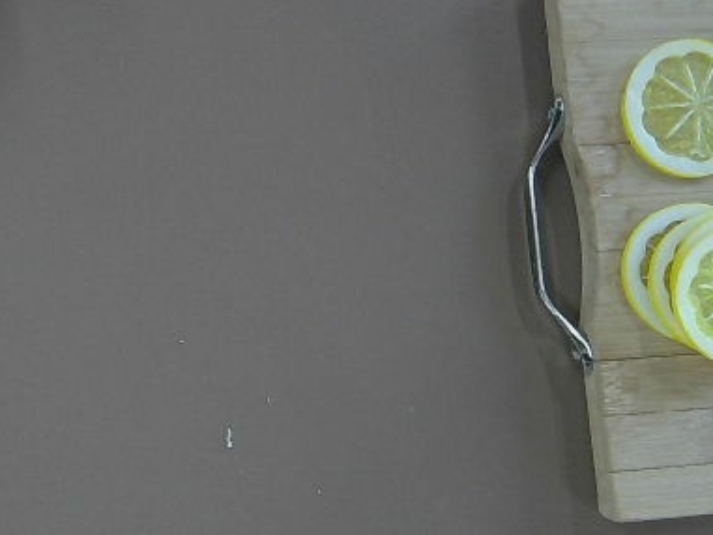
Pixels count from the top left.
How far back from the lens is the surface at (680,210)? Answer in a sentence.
From the viewpoint of this photo, the surface at (680,210) is 365 mm away.
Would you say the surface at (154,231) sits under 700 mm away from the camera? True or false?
true
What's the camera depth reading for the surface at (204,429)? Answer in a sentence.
Seen from the camera, the surface at (204,429) lies at a depth of 353 mm.
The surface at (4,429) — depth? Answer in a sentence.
The distance between the camera and the surface at (4,429) comes out to 344 mm.
